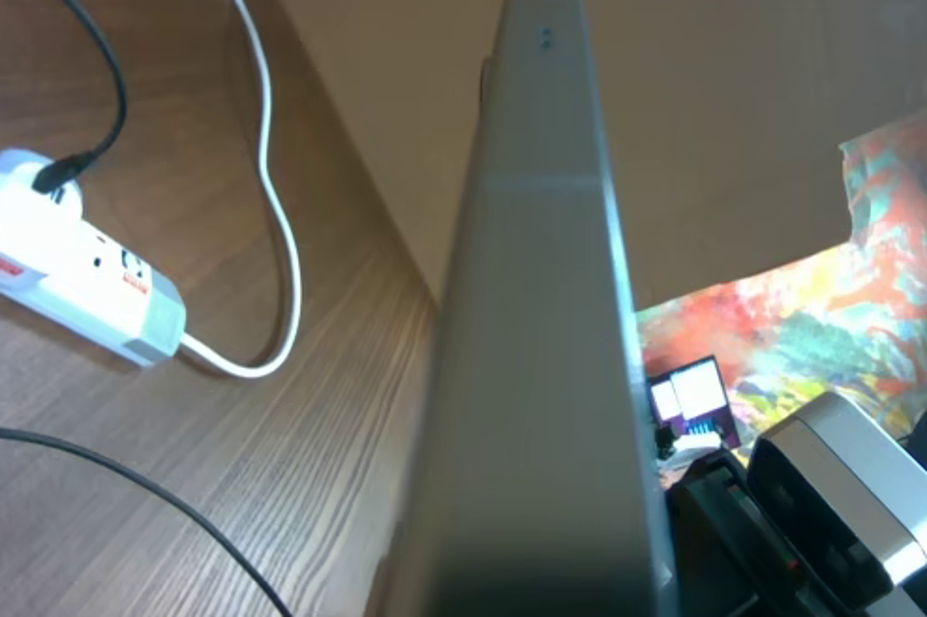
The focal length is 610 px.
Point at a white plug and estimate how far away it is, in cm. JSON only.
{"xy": [21, 244], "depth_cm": 30.0}
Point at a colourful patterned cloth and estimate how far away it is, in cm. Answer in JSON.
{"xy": [864, 321], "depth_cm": 261.5}
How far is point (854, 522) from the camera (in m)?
0.129
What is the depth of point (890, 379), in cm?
271.7
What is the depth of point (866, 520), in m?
0.129
